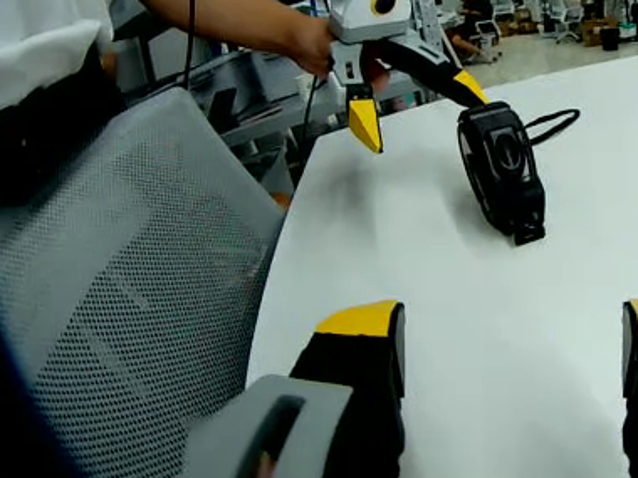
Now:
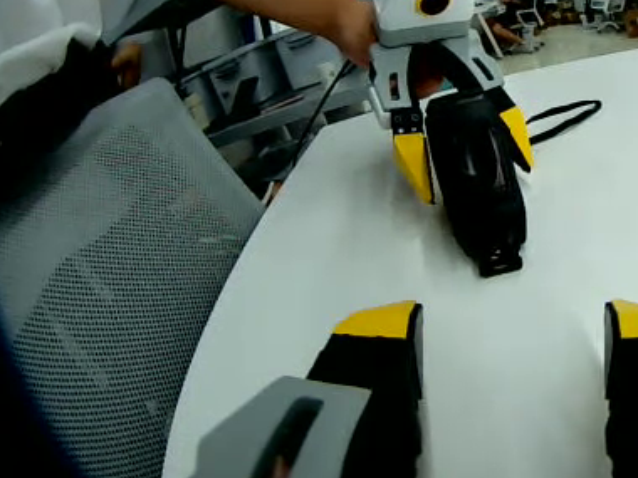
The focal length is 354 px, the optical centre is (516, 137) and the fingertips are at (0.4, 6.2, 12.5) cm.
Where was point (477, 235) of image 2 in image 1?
[510, 217]
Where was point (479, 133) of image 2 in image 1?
[511, 135]
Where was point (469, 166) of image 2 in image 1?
[509, 161]
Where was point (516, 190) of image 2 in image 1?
[536, 178]
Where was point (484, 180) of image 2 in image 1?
[516, 172]
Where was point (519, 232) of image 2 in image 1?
[541, 212]
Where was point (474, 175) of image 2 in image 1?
[511, 168]
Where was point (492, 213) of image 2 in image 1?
[521, 197]
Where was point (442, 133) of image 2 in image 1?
[476, 136]
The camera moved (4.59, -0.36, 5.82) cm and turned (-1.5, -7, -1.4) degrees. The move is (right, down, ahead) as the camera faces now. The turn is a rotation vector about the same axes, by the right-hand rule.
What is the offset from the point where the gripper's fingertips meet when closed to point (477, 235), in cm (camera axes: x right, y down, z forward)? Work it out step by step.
In image 1: (510, 217)
Lens distortion: small
With the camera's turn undone = (510, 217) rotated by (1.5, 7, 1.4) degrees = (551, 208)
Parallax in x = 551 - 477 = 74 px
Pixels from centre = 551 - 516 = 35 px
Depth = (focal length * move right - pixels from centre * move ahead) / parallax = (354 * 4.59 - 35 * 5.82) / 74 = (1624.86 - 203.7) / 74 = 1421.16 / 74 = 19.2 cm
Right of the camera: about -2.2 cm
Down from the camera: about 5.5 cm
Offset = (right, down, depth) - fingertips = (-2.2, 5.5, 19.2) - (0.4, 6.2, 12.5) = (-2.6, -0.7, 6.7) cm
Between the fingers? no
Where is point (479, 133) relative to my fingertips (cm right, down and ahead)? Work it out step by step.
In image 1: (511, 135)
Lens distortion: small
With the camera's turn undone = (511, 135) rotated by (1.5, 7, 1.4) degrees = (555, 126)
Parallax in x = 555 - 479 = 76 px
Pixels from centre = 555 - 516 = 39 px
Depth = (focal length * move right - pixels from centre * move ahead) / parallax = (354 * 4.59 - 39 * 5.82) / 76 = (1624.86 - 226.98) / 76 = 1397.88 / 76 = 18.4 cm
Right of the camera = (x - centre x) * depth / focal length = (479 - 516) * 18.4 / 354 = -1.9 cm
Down from the camera = (y - centre y) * depth / focal length = (133 - 137) * 18.4 / 354 = -0.2 cm
Offset = (right, down, depth) - fingertips = (-1.9, -0.2, 18.4) - (0.4, 6.2, 12.5) = (-2.3, -6.4, 5.9) cm
Between the fingers? no
